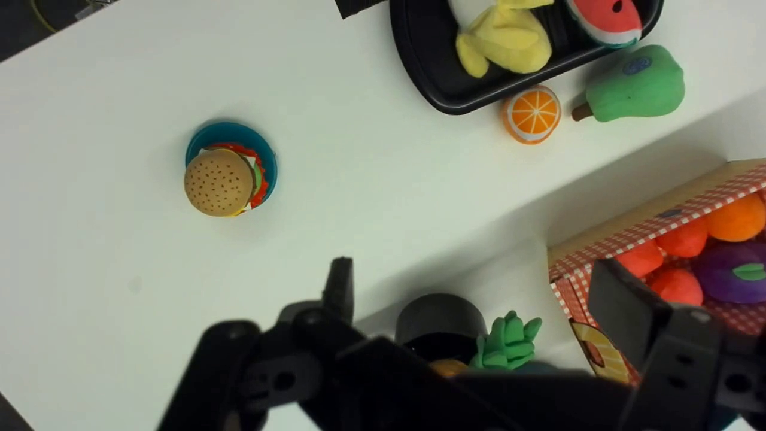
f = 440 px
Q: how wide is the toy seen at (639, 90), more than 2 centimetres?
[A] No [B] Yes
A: [B]
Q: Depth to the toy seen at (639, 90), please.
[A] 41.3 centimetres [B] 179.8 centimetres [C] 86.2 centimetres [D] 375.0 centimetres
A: [A]
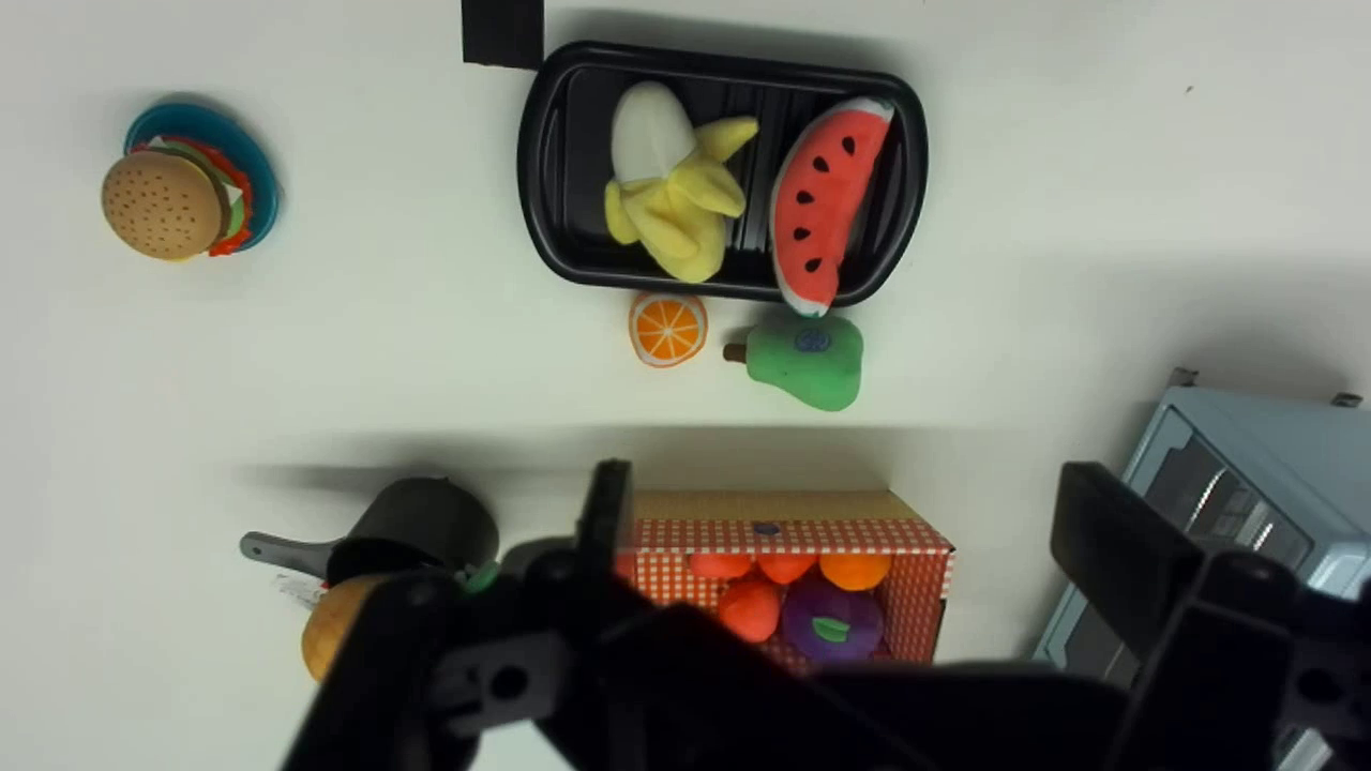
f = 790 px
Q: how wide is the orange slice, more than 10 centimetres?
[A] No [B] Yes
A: [A]
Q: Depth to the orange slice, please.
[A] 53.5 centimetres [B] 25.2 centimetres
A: [A]
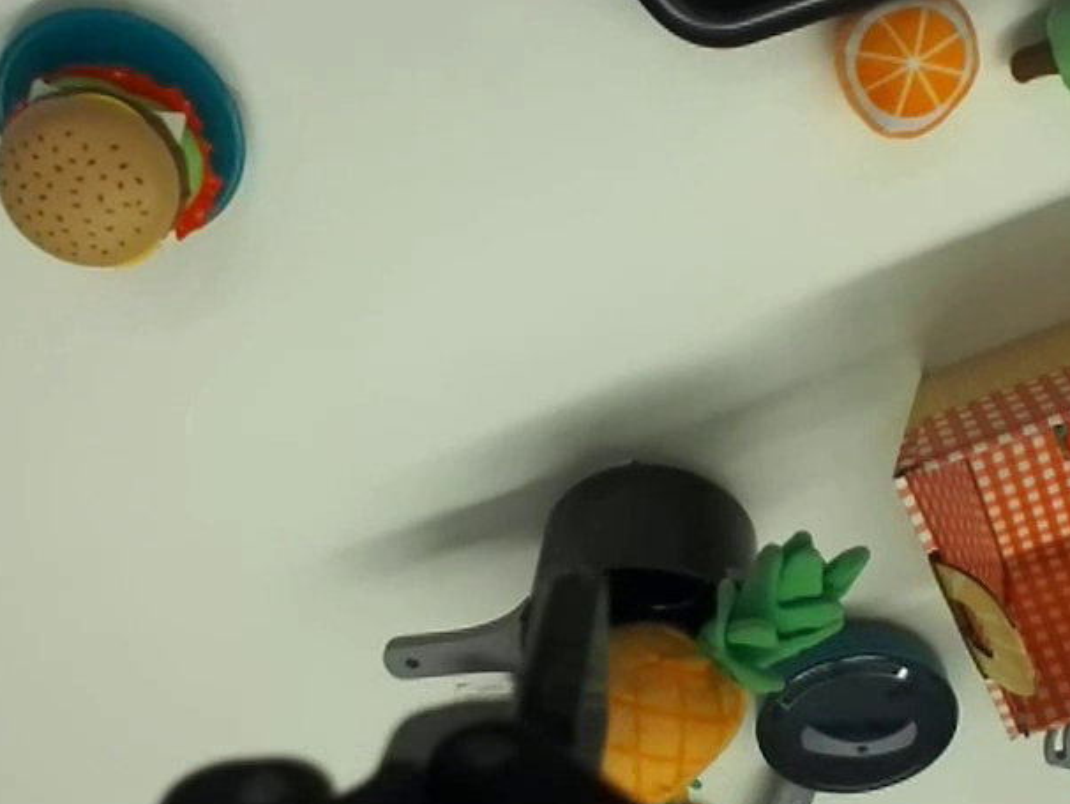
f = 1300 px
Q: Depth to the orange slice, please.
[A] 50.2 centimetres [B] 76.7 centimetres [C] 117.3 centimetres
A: [A]
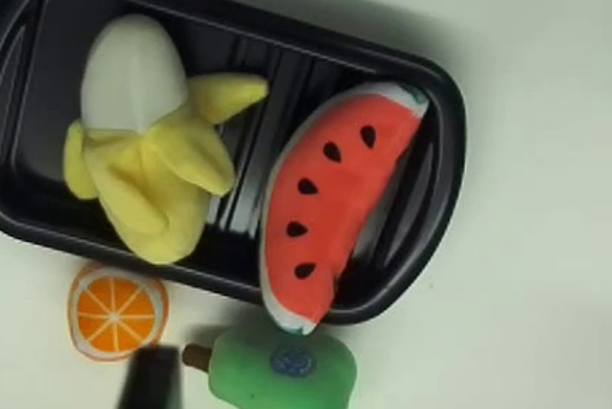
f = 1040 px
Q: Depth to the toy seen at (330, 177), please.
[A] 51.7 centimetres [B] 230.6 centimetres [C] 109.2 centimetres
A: [A]
